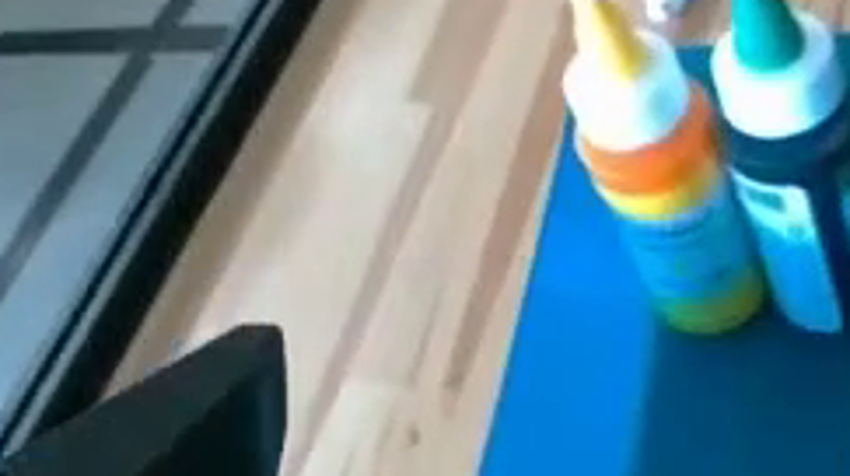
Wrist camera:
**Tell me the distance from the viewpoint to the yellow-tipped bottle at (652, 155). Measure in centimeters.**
26

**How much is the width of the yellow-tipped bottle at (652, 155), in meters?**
0.03

